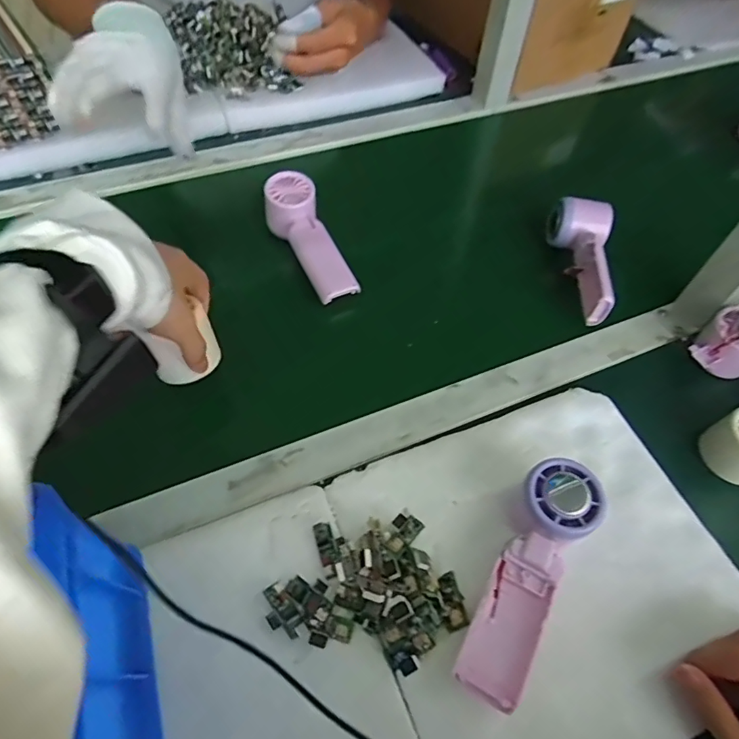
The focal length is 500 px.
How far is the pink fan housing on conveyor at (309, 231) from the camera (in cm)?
55.2
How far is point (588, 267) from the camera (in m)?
0.519
